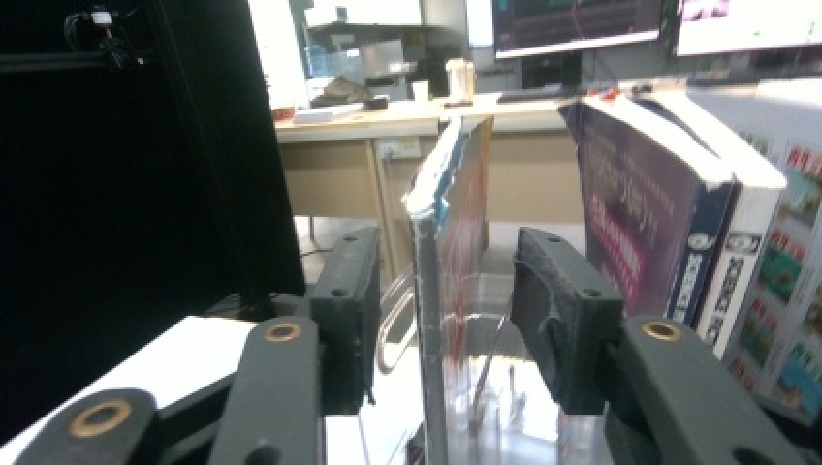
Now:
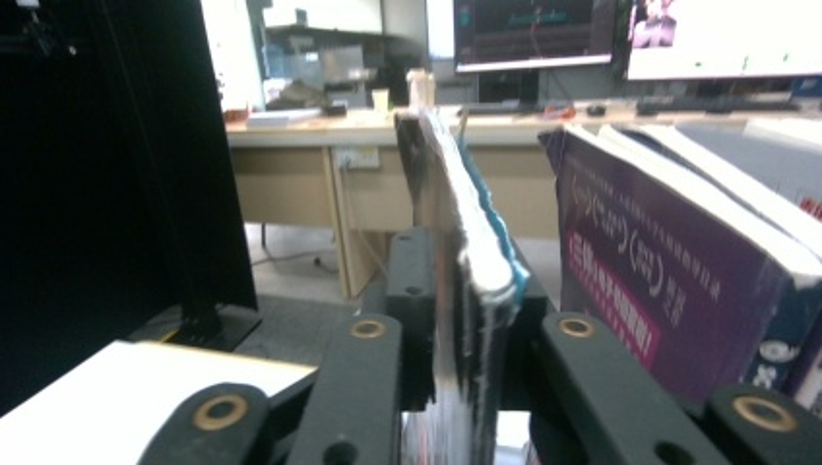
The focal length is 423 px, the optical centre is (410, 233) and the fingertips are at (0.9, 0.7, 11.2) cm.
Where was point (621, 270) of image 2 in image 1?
[623, 217]
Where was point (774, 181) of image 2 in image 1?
[769, 134]
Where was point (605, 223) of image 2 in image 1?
[612, 179]
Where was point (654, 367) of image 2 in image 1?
[641, 286]
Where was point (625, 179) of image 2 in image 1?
[623, 137]
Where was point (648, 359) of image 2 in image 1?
[638, 282]
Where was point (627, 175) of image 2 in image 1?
[624, 133]
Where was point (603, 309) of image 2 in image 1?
[614, 256]
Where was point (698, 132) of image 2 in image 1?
[710, 97]
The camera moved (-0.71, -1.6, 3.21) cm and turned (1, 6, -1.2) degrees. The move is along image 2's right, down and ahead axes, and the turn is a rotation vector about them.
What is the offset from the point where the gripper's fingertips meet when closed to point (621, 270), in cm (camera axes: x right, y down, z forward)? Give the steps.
Match in image 1: (623, 217)
Lens distortion: small
Corrected for the turn = (623, 217) rotated by (-1, -6, 1.2) degrees = (570, 229)
Shift in x = 570 − 621 = -51 px
Pixels from centre = 570 − 410 = 160 px
Depth = (focal length × move right − pixels from centre × move ahead) ÷ shift = (423 × (-0.71) − 160 × 3.21) ÷ (-51) = (-300.33 − 513.6) ÷ (-51) = -813.93 ÷ (-51) = 16.0 cm
Right of the camera = (x − centre x) × depth ÷ focal length = (621 − 410) × 16.0 ÷ 423 = 8.0 cm
Down from the camera = (y − centre y) × depth ÷ focal length = (270 − 233) × 16.0 ÷ 423 = 1.4 cm
Offset = (right, down, depth) − fingertips = (8.0, 1.4, 16.0) − (0.9, 0.7, 11.2) = (7.1, 0.7, 4.8) cm
Would the fingertips close on that exact spot? no
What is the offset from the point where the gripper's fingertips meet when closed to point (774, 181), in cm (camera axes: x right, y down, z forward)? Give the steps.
Match in image 1: (769, 134)
Lens distortion: small
Corrected for the turn = (769, 134) rotated by (-1, -6, 1.2) degrees = (699, 156)
Shift in x = 699 − 774 = -75 px
Pixels from centre = 699 − 410 = 289 px
Depth = (focal length × move right − pixels from centre × move ahead) ÷ shift = (423 × (-0.71) − 289 × 3.21) ÷ (-75) = (-300.33 − 927.69) ÷ (-75) = -1228.02 ÷ (-75) = 16.4 cm
Right of the camera ≈ 14.3 cm
Down from the camera ≈ -2.1 cm
Offset = (right, down, depth) − fingertips = (14.3, -2.1, 16.4) − (0.9, 0.7, 11.2) = (13.4, -2.8, 5.2) cm
Would the fingertips close on that exact spot? no
